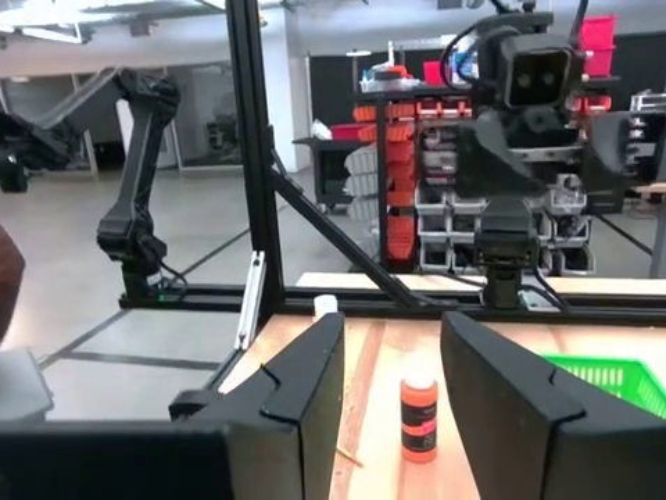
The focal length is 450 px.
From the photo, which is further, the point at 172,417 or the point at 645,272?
the point at 645,272

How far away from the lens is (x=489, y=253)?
63.5 cm

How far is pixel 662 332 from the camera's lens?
0.59 m

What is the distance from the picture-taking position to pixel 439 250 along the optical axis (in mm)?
2233

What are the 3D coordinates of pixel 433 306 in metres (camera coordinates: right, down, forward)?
(0.153, 0.085, 0.678)

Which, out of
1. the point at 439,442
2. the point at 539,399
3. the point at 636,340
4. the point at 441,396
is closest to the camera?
the point at 539,399

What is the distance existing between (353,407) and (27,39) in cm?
573.4

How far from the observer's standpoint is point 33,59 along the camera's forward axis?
473.5cm

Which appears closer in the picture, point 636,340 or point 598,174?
point 598,174

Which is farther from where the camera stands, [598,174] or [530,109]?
[530,109]

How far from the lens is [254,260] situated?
2.293 feet

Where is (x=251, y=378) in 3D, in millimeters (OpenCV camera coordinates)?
(-13, 20, 71)

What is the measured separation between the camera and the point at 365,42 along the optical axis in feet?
15.32

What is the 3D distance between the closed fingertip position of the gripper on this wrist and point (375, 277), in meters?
0.57

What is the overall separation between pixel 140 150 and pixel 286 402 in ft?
2.56

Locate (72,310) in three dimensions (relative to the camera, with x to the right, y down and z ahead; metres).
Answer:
(-1.631, 0.380, 2.857)

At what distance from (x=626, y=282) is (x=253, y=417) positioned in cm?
86.6

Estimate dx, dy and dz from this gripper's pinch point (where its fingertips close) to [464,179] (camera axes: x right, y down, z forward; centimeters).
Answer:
(8.5, -7.2, 22.8)

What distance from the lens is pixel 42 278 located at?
3450 mm

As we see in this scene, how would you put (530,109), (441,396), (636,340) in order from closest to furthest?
(530,109) → (441,396) → (636,340)

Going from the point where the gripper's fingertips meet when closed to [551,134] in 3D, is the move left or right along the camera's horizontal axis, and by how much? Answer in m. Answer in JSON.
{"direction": "right", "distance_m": 0.152}

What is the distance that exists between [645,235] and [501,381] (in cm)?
402.8

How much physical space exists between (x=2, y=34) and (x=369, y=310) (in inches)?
223.90

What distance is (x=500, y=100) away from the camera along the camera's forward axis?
0.36m

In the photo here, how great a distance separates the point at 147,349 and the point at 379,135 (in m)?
1.72

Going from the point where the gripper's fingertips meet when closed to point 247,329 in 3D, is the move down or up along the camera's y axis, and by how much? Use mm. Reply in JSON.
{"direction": "down", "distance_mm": 96}

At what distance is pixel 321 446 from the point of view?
0.07 meters
